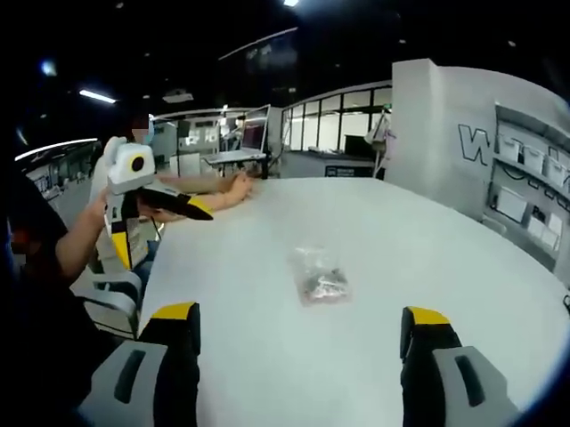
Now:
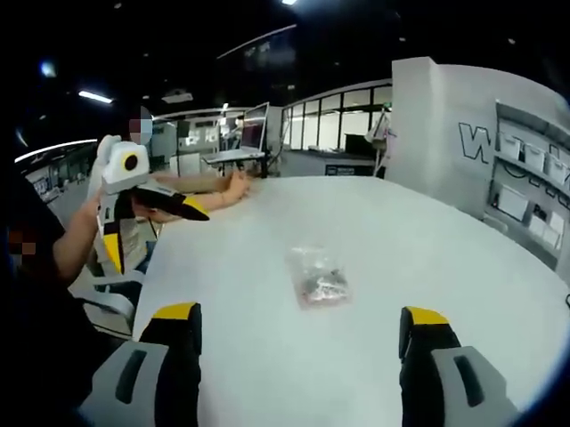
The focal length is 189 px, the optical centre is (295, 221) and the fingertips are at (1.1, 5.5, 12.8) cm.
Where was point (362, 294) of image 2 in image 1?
[361, 293]
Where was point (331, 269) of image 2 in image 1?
[332, 268]
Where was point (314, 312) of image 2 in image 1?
[315, 310]
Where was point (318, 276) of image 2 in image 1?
[319, 275]
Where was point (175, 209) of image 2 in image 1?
[180, 209]
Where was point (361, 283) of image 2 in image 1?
[360, 282]
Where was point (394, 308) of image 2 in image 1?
[394, 308]
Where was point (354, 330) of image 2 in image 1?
[354, 327]
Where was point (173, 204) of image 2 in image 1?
[178, 204]
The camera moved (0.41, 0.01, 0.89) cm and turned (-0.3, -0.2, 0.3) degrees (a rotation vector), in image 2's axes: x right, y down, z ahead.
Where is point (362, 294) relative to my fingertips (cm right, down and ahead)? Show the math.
In image 1: (361, 293)
Lens distortion: small
With the camera's turn undone = (361, 293) rotated by (0.3, 0.2, -0.3) degrees = (362, 292)
Shift in y = 292 − 294 = -2 px, too small to triangulate
Depth by eye ≈ 25.3 cm
Right of the camera ≈ 9.8 cm
Down from the camera ≈ 10.7 cm
Offset = (right, down, depth) − fingertips = (9.8, 10.7, 25.3) − (1.1, 5.5, 12.8) = (8.7, 5.2, 12.5) cm
Is that point where the fingertips would close? no
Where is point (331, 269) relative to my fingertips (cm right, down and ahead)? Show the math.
In image 1: (332, 268)
Lens distortion: small
With the camera's turn undone = (332, 268) rotated by (0.3, 0.2, -0.3) degrees = (333, 267)
Shift in x = 333 − 331 = 2 px, too small to triangulate
Depth by eye ≈ 30.6 cm
Right of the camera ≈ 6.0 cm
Down from the camera ≈ 8.0 cm
Offset = (right, down, depth) − fingertips = (6.0, 8.0, 30.6) − (1.1, 5.5, 12.8) = (4.9, 2.5, 17.8) cm
Is that point where the fingertips would close? no
